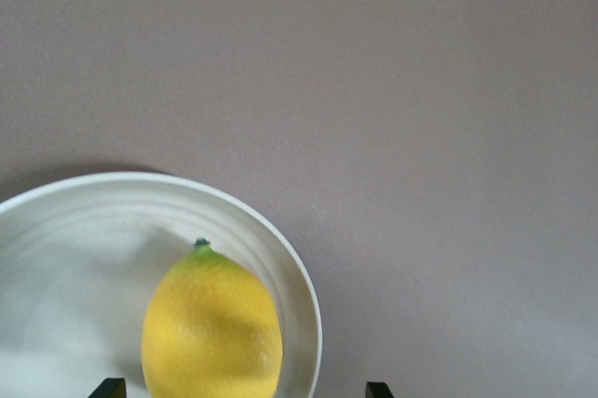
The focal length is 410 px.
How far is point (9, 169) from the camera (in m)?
0.169
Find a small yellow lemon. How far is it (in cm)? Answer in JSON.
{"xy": [211, 343], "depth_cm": 15.6}
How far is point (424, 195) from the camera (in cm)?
26.3
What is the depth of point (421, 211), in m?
0.265
